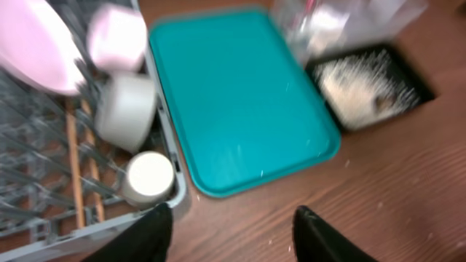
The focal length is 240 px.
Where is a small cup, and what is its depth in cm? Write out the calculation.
Location: (149, 177)
Endpoints: (136, 206), (160, 153)
Size in pixels = √((160 − 136)² + (206 − 153)²) = 58 px
Physical size ≈ 7.7 cm
Distance from the camera = focal length × physical size ÷ size in pixels = 240 × 7.7 ÷ 58 = 31.9 cm
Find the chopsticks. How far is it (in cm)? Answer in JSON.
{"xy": [73, 167], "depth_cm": 36.9}
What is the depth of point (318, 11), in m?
0.599
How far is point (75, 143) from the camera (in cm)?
38.8
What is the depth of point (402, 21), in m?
0.587
